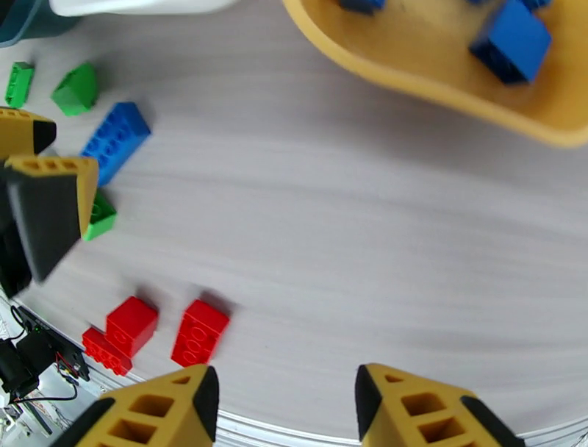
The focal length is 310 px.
Compared with panning left, does panning the camera right carry less or more chance of the blue lego at (513, 43) blocking the middle of the view? -> more
When rendering a z-buffer whose values increase with distance from the camera, which has the smaller value, the small blue brick at (123, 131) or the blue lego at (513, 43)? -> the blue lego
Should a rope on the small blue brick at (123, 131) be pulled rightwards to centre it in the frame? -> yes
If you kept only the pixel columns with index below width / 2, would the small blue brick at (123, 131) still be visible? -> yes
Does the blue lego at (513, 43) fail to be farther from the camera than the small blue brick at (123, 131)? -> yes
